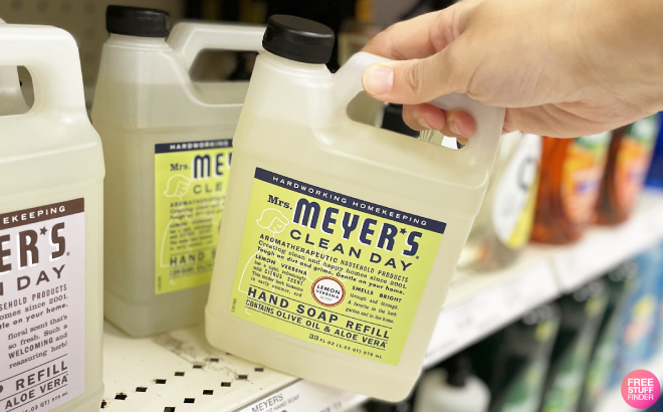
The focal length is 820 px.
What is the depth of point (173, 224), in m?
0.542
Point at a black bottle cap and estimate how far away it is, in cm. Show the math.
Location: (298, 39)
Edge pixels: (265, 30), (333, 47)
Size in pixels = √((333 - 265)² + (47 - 30)²) = 70 px
Real size ≈ 3.8 cm
Distance from the camera = focal length × real size / size in pixels = 820 × 3.8 / 70 = 44.5 cm
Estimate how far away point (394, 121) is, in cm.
57.7
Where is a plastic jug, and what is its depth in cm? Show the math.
Location: (339, 223)
Edge pixels: (326, 27), (342, 386)
Size in pixels = √((342 - 326)² + (386 - 27)²) = 359 px
Real size ≈ 21.3 cm
Distance from the camera = focal length × real size / size in pixels = 820 × 21.3 / 359 = 48.7 cm
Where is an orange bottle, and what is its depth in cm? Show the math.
Location: (626, 170)
Edge pixels: (606, 224), (645, 118)
Size in pixels = √((645 - 606)² + (224 - 118)²) = 113 px
Real size ≈ 12.8 cm
Distance from the camera = focal length × real size / size in pixels = 820 × 12.8 / 113 = 92.9 cm
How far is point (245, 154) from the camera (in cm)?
48.1
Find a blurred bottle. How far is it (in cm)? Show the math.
Location: (164, 163)
Edge pixels: (155, 332), (167, 15)
Size in pixels = √((167 - 155)² + (332 - 15)²) = 317 px
Real size ≈ 20.4 cm
Distance from the camera = focal length × real size / size in pixels = 820 × 20.4 / 317 = 52.8 cm
